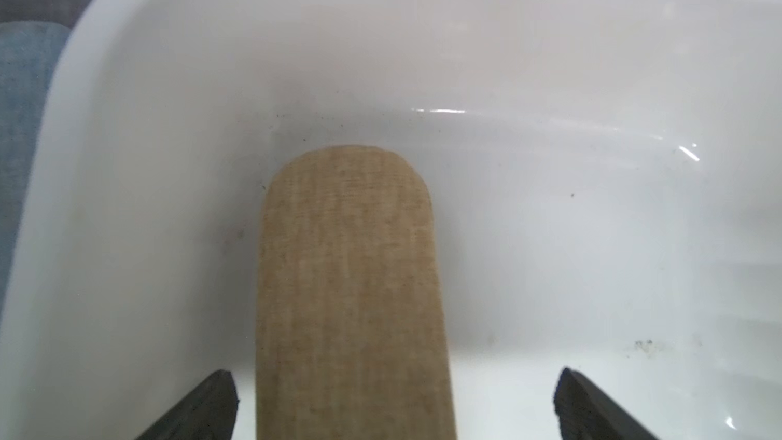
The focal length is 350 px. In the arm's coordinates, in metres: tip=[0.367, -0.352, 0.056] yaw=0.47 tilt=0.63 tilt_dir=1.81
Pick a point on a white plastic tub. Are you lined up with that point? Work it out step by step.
White plastic tub: at (637, 111)
Where the gripper would land, going straight down: (379, 338)
Gap right in the image: about 0.109 m
Gap up in the image: about 0.086 m
Image right, in the arm's axes = (cos(yaw), sin(yaw)) = (cos(0.47), sin(0.47)) = (0.892, 0.453)
Image up, in the arm's axes = (-sin(yaw), cos(yaw)) = (-0.453, 0.892)
Move = gap right * image right + gap up * image up = 0.109 * (0.892, 0.453) + 0.086 * (-0.453, 0.892) = (0.058, 0.126) m
Target = tip + move = (0.367, -0.352) + (0.058, 0.126) = (0.425, -0.226) m
Distance to move = sqrt(0.058^2 + 0.126^2) = 0.139 m
Lined up (within 0.02 m)? 0.139 >= 0.02, so no
